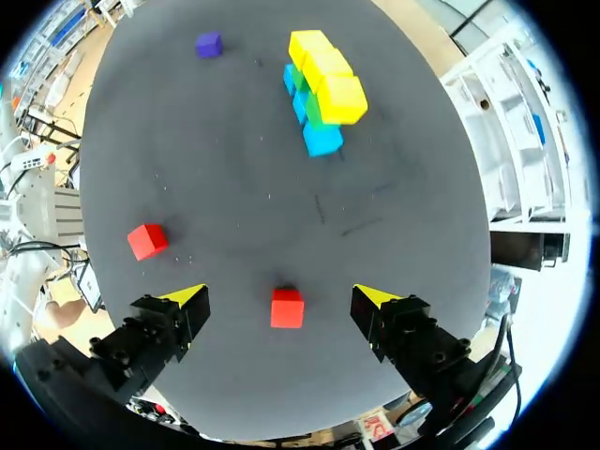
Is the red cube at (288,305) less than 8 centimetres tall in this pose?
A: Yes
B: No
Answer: A
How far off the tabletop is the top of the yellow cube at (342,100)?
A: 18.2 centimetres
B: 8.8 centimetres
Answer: B
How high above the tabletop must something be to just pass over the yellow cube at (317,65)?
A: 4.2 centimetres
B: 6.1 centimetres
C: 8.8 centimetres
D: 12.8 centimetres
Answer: C
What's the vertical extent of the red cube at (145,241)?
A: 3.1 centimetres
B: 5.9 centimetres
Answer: A
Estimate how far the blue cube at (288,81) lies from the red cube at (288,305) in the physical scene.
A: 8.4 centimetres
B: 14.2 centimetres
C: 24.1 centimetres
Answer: C
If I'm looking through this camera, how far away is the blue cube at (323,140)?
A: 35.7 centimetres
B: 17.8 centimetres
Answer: B
